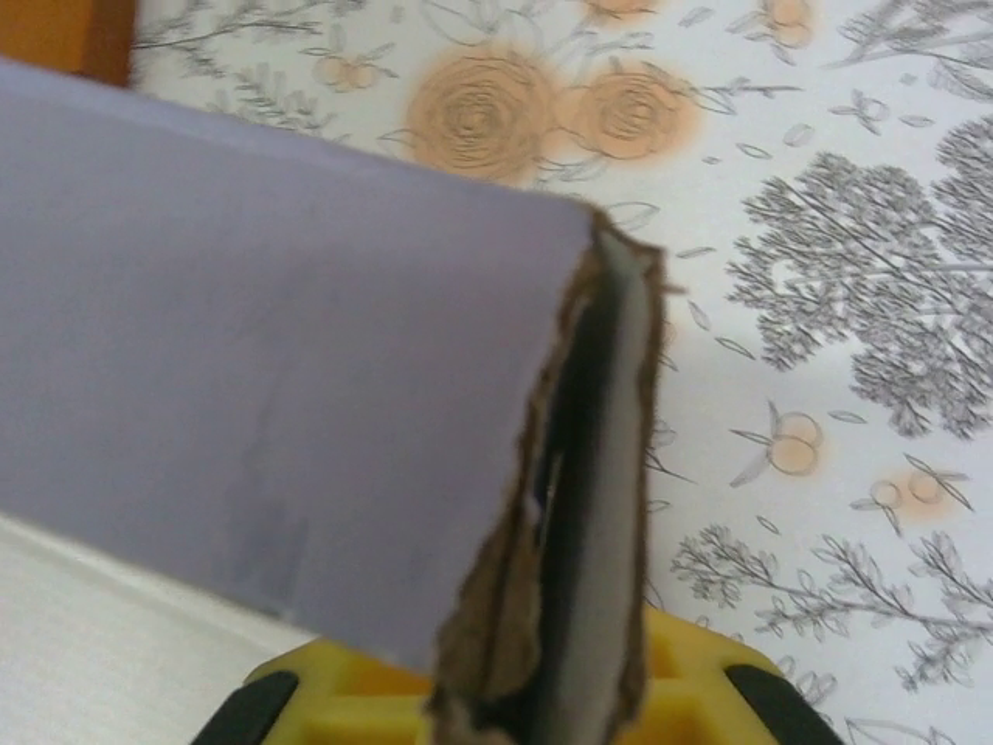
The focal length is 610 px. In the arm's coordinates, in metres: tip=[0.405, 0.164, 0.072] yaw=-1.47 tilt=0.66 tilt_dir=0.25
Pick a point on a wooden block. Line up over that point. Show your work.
Wooden block: at (78, 38)
Spot straight below the gripper: (533, 565)
Error right in the image ≈ -0.122 m
Error up in the image ≈ 0.146 m
Image right, in the arm's axes = (cos(yaw), sin(yaw)) = (cos(-1.47), sin(-1.47)) = (0.101, -0.995)
Image up, in the arm's axes = (-sin(yaw), cos(yaw)) = (0.995, 0.101)
Move = error right · image right + error up · image up = -0.122 · (0.101, -0.995) + 0.146 · (0.995, 0.101) = (0.133, 0.136) m
Goal = tip + move = (0.405, 0.164) + (0.133, 0.136) = (0.538, 0.300) m
Distance to move = √(0.133² + 0.136²) = 0.190 m
Already lined up (within 0.02 m)? 0.190 ≥ 0.02, so no
